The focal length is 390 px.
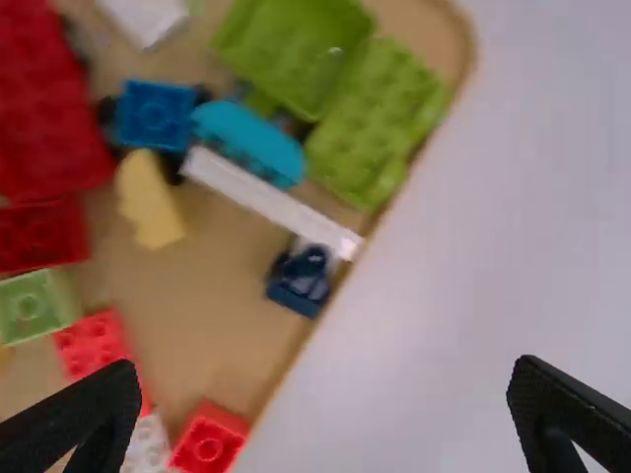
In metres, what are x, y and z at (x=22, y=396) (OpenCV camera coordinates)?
(-0.165, 0.086, 0.209)

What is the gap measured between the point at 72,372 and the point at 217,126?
0.499 ft

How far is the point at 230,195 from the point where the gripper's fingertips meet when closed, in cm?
12.8

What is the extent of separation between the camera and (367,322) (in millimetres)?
258

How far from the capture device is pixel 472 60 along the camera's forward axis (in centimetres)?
26.6

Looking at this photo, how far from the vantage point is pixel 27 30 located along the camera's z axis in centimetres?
18.2

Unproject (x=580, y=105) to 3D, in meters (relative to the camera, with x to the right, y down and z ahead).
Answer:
(0.198, -0.104, 0.295)

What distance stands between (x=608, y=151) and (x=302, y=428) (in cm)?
31.2

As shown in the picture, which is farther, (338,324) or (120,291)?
(338,324)

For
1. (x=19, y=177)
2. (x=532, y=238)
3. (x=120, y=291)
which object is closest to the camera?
(x=19, y=177)

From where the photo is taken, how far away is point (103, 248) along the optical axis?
21.7cm

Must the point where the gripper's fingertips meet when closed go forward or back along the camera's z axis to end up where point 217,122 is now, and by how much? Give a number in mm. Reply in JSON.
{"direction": "forward", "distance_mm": 98}

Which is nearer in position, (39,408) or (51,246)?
(39,408)

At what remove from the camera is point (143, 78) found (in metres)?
0.219

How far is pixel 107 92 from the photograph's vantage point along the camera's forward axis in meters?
0.215

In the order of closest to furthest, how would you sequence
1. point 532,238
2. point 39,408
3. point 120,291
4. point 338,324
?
point 39,408, point 120,291, point 338,324, point 532,238

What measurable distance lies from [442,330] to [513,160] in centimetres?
13.5

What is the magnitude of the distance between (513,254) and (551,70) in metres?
0.143

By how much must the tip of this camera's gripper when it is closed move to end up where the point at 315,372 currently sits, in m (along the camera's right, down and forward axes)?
(-0.006, 0.052, 0.156)

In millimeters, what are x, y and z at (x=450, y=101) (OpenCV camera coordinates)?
(86, -95, 261)

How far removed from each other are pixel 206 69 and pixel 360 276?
0.159 m

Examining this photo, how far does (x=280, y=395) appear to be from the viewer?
0.245 m

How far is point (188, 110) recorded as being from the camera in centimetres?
19.8

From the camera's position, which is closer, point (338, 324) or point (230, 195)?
point (230, 195)

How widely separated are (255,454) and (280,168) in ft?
0.590

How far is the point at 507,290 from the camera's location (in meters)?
0.282

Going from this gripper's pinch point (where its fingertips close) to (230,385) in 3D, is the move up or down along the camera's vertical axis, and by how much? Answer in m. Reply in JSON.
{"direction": "down", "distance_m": 0.055}
